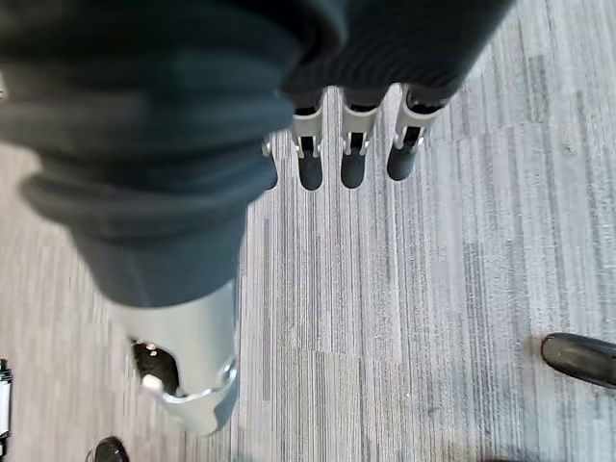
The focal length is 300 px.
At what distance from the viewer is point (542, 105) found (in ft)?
1.767

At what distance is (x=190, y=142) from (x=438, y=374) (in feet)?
2.194

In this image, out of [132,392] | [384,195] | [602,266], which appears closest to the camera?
[602,266]

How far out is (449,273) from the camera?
591mm

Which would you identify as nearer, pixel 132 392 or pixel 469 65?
pixel 469 65

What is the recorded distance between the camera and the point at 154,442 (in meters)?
1.025

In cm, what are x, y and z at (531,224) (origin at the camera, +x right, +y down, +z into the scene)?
(41.4, -4.1, 53.3)

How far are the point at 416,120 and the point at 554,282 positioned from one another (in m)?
0.562

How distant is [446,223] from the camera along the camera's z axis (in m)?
0.601

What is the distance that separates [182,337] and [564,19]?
0.809 meters

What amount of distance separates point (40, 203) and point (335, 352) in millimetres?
711

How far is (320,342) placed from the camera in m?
0.723

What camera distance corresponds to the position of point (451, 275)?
0.588 metres

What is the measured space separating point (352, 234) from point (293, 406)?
0.441m

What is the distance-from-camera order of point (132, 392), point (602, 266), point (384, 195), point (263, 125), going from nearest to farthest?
1. point (263, 125)
2. point (602, 266)
3. point (384, 195)
4. point (132, 392)

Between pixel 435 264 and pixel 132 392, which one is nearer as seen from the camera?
pixel 435 264

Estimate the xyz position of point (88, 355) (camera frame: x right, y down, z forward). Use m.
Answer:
(-0.897, 0.471, 1.343)

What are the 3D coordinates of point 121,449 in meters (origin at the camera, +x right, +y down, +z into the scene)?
(-0.633, 0.742, 1.133)

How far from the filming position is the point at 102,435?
1.220m

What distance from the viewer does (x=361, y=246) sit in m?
0.687

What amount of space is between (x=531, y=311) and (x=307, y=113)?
591 millimetres

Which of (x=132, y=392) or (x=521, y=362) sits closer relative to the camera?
(x=521, y=362)

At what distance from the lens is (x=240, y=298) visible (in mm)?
873
